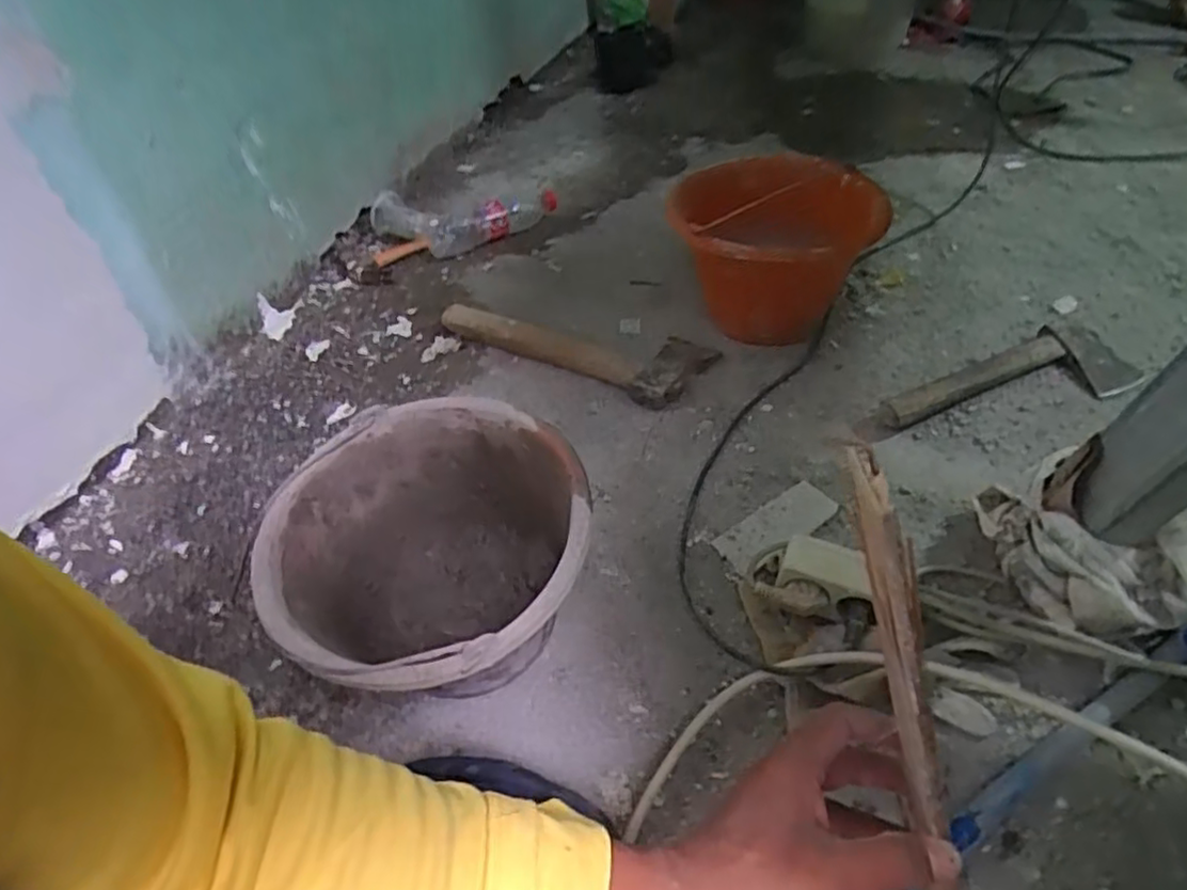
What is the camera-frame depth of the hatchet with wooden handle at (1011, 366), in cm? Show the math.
Edges: (855, 428), (1143, 375)
Real size across the view ≈ 33.7 cm
Size in pixels = sqrt((1143 - 855)^2 + (428 - 375)^2) = 293 px
Focal length ≈ 680 px
Distance = focal length * real size / size in pixels = 680 * 33.7 / 293 = 78.2 cm
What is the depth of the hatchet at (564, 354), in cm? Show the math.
Edges: (441, 315), (720, 358)
Real size across the view ≈ 37.9 cm
Size in pixels = sqrt((720 - 441)^2 + (358 - 315)^2) = 282 px
Distance = focal length * real size / size in pixels = 680 * 37.9 / 282 = 91.4 cm
